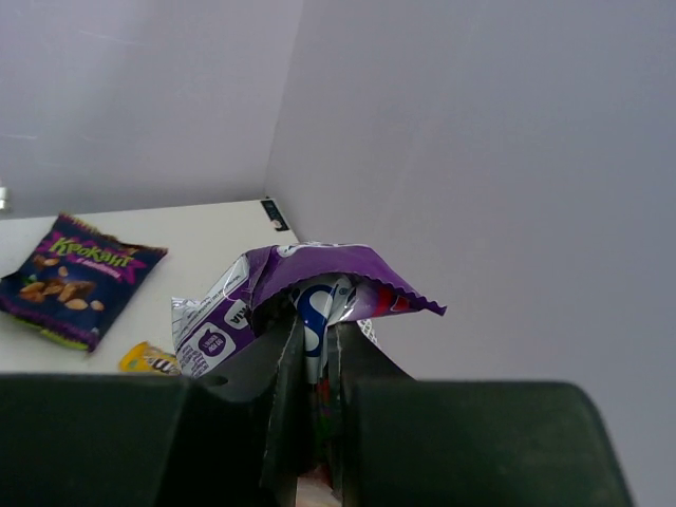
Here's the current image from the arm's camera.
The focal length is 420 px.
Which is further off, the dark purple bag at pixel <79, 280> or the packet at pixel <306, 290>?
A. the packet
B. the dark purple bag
B.

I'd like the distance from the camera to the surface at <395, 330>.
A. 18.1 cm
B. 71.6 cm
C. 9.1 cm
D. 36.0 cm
B.

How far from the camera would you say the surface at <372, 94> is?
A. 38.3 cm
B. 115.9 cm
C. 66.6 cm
C.

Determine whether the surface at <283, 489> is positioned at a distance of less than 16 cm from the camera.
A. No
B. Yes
B.

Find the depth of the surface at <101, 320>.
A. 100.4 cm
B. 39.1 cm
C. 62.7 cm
C.

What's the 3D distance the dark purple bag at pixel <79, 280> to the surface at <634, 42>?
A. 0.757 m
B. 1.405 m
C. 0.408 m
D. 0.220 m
A.

